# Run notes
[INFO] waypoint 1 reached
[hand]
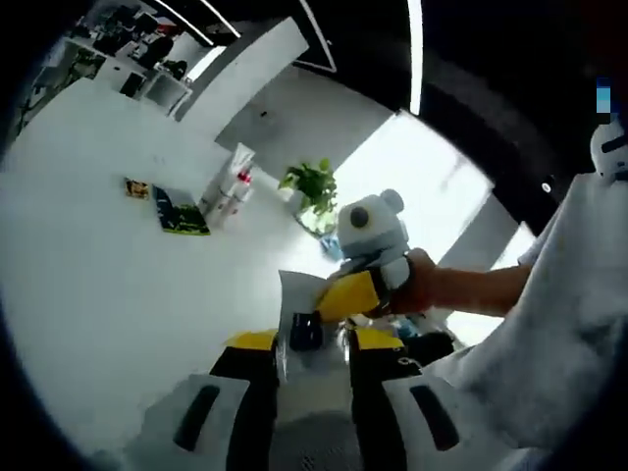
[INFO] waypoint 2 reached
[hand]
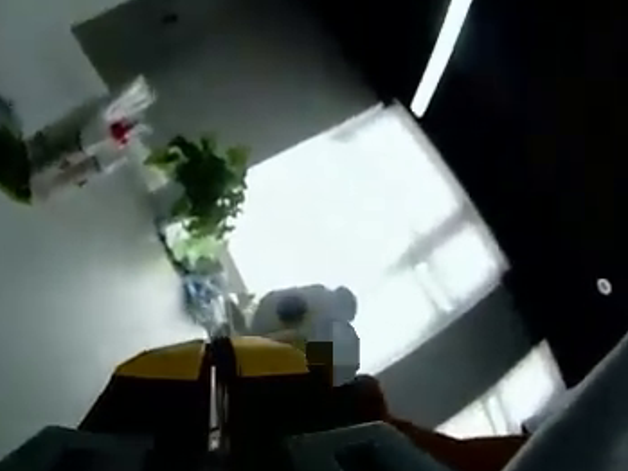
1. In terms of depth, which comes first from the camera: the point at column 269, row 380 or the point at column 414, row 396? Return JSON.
{"value": "point at column 269, row 380"}
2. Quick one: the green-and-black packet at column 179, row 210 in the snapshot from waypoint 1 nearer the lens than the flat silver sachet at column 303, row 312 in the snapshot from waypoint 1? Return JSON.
{"value": false}
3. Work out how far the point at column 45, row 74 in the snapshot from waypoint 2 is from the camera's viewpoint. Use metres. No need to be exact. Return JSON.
{"value_m": 0.5}
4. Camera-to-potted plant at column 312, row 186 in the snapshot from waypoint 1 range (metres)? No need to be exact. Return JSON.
{"value_m": 1.2}
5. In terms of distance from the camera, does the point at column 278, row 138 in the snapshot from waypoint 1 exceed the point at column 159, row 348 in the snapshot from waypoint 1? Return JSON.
{"value": true}
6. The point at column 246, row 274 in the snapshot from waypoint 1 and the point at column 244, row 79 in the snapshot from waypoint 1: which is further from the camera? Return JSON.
{"value": "point at column 244, row 79 in the snapshot from waypoint 1"}
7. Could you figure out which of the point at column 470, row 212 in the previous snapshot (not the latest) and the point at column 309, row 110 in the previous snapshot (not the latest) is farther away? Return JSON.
{"value": "point at column 309, row 110 in the previous snapshot (not the latest)"}
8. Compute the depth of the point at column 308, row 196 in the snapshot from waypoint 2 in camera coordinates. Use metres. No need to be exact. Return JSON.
{"value_m": 2.8}
